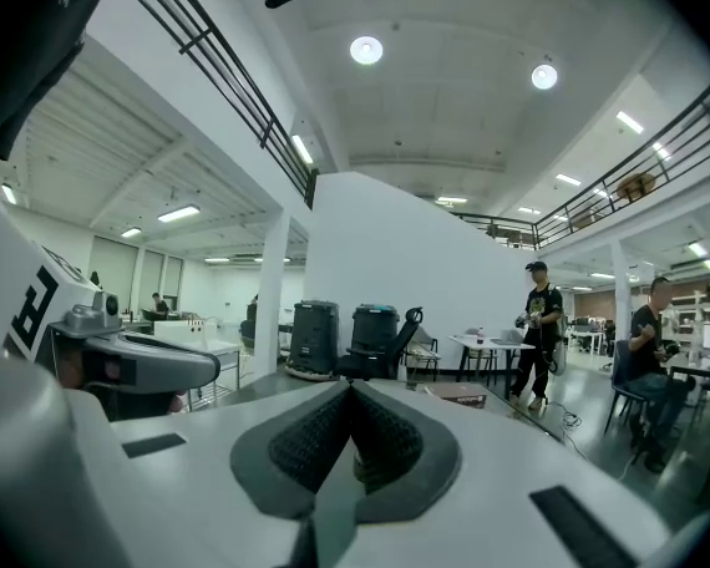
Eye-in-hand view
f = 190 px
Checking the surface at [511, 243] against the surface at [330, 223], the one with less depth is the surface at [330, 223].
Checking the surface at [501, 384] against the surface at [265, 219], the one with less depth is the surface at [501, 384].
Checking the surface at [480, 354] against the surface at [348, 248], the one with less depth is the surface at [480, 354].
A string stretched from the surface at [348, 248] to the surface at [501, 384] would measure 3.22 m.
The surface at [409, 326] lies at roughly 1.75 m from the camera.
